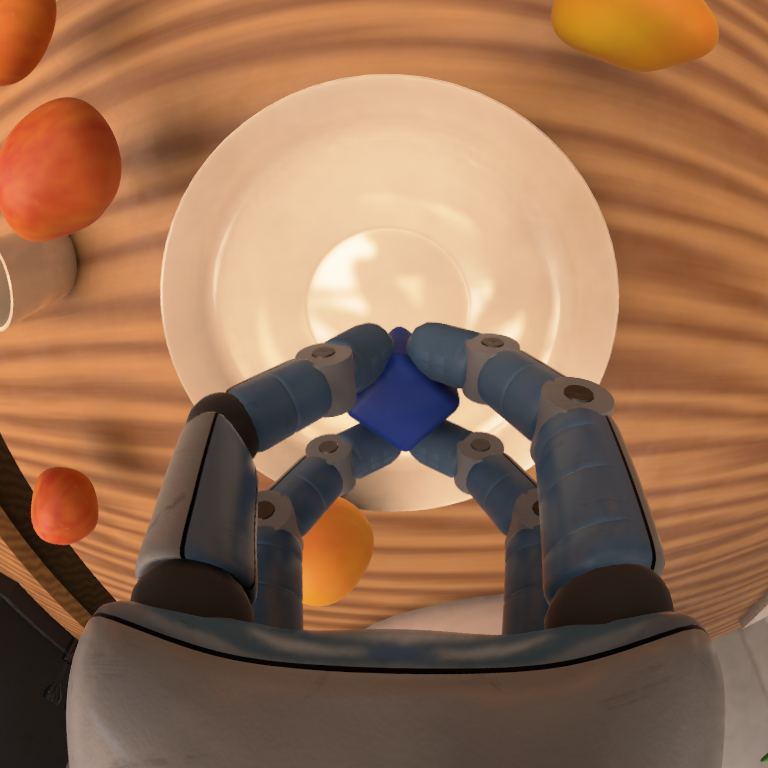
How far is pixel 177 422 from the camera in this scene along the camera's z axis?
1.177 feet

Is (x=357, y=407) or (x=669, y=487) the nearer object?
(x=357, y=407)

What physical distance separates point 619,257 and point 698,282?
0.10 m

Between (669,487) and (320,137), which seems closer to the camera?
(320,137)

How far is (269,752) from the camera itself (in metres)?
0.02

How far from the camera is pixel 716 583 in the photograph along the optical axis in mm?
515

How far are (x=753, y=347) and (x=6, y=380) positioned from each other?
3.102 ft

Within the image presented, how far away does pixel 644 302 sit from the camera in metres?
0.27

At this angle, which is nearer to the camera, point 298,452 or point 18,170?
point 18,170

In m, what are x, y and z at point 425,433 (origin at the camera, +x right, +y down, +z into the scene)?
(0.014, 0.017, 0.130)

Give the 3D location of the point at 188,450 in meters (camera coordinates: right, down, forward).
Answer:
(-0.037, 0.013, 0.065)

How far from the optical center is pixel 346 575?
25.0 centimetres

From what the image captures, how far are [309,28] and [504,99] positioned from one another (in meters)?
0.15

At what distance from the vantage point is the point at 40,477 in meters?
0.28

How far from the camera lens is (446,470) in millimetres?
129

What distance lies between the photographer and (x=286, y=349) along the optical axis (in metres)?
0.30

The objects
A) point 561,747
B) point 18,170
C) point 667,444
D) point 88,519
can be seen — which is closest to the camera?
point 561,747

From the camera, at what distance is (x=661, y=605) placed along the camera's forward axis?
1.29 inches

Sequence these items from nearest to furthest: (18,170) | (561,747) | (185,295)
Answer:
1. (561,747)
2. (18,170)
3. (185,295)

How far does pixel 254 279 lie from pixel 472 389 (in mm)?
218

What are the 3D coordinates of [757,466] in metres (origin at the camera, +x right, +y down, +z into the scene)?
(0.546, 0.121, 0.358)

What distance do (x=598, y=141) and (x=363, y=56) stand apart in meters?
0.18

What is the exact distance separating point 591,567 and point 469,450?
0.08 metres
